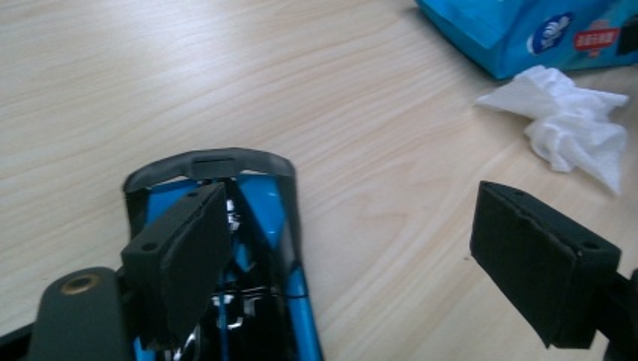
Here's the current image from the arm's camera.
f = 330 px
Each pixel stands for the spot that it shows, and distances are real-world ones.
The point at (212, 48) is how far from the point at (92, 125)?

~93mm

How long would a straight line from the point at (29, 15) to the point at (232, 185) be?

~202mm

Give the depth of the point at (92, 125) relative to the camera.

~177mm

